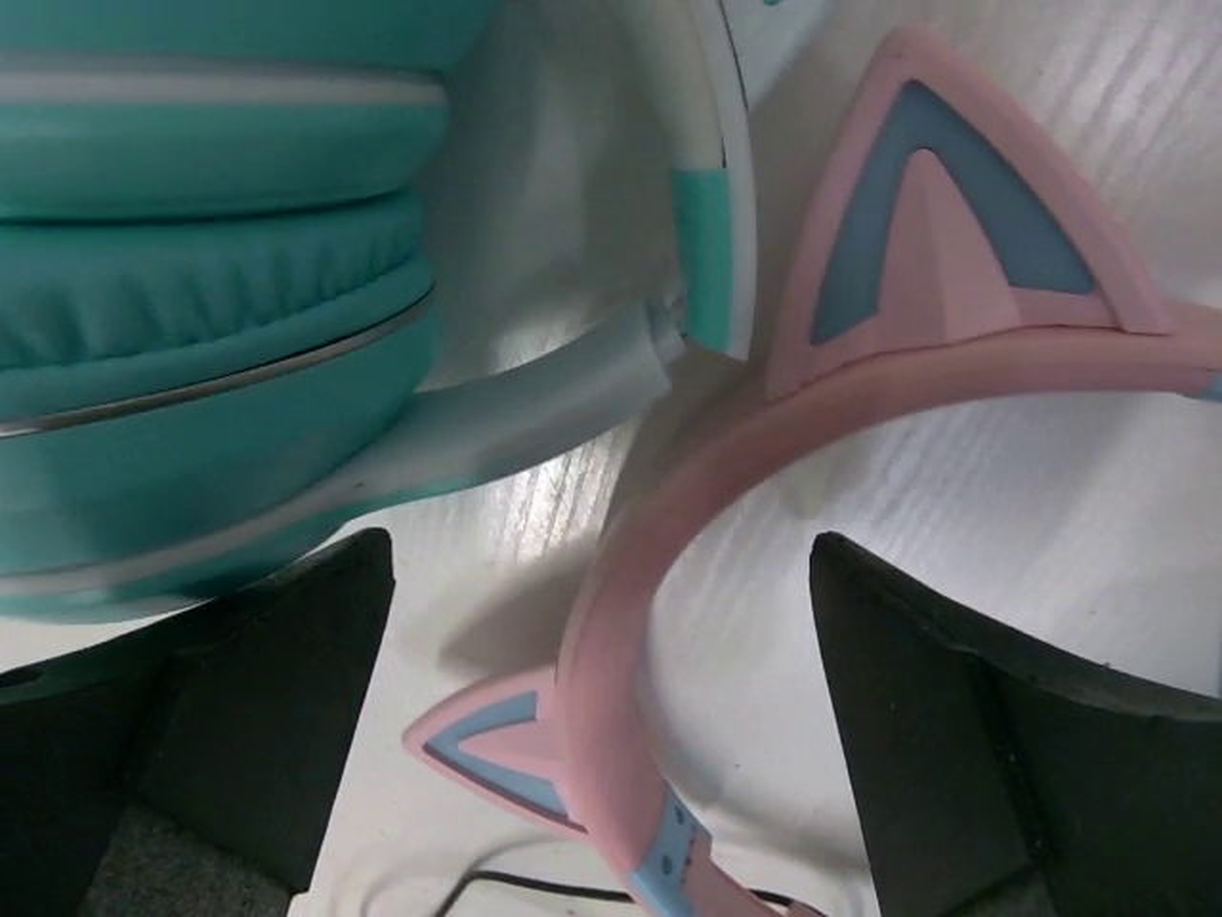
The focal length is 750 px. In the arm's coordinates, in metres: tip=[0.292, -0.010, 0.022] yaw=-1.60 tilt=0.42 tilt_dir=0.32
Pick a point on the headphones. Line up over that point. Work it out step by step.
Headphones: pixel (965, 272)
Going straight down, the gripper lands at: (598, 549)
Gap right in the picture ≈ 0.054 m
Gap up in the picture ≈ 0.062 m
Picture right, in the arm's axes = (cos(yaw), sin(yaw)) = (cos(-1.60), sin(-1.60)) = (-0.029, -1.000)
Picture up, in the arm's axes = (-sin(yaw), cos(yaw)) = (1.000, -0.029)
Move = gap right × picture right + gap up × picture up = 0.054 × (-0.029, -1.000) + 0.062 × (1.000, -0.029) = (0.060, -0.056) m
Goal = tip + move = (0.292, -0.010) + (0.060, -0.056) = (0.352, -0.066) m
Length of the move = √(0.060² + (-0.056)²) = 0.082 m
Lined up before the move (within 0.02 m)? 0.082 ≥ 0.02, so no
